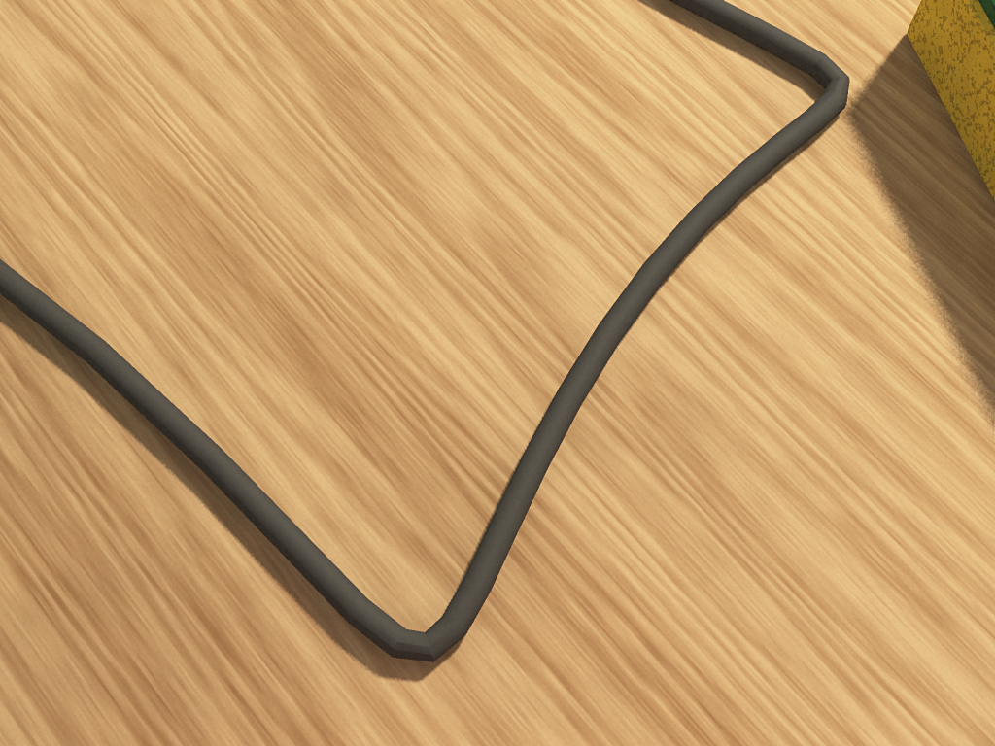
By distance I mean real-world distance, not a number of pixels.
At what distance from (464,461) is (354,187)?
75 mm

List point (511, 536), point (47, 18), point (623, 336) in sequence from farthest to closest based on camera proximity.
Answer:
point (47, 18) > point (623, 336) > point (511, 536)

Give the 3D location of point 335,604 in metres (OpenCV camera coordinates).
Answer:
(-0.033, 0.047, 0.254)

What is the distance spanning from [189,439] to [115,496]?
0.067 feet

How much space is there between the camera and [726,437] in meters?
0.275

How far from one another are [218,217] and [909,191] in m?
0.165

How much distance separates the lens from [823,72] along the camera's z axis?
0.309m

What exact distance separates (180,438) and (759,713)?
0.132 metres

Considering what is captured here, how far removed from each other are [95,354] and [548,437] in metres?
0.101

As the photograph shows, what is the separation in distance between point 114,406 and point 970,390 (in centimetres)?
19.0

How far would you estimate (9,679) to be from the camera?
0.252 metres

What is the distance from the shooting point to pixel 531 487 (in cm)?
26.4

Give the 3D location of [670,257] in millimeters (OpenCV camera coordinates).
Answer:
(40, -26, 287)

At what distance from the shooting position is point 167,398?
27.3cm

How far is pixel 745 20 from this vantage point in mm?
314

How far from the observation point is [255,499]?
0.858 feet

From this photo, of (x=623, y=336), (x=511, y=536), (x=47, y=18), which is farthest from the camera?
(x=47, y=18)

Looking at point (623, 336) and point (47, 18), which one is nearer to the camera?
point (623, 336)

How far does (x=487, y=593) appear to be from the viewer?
0.839 feet

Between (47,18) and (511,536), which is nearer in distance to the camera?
(511,536)

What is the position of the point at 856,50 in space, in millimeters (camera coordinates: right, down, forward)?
(91, -82, 318)

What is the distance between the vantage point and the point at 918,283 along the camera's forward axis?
291 mm
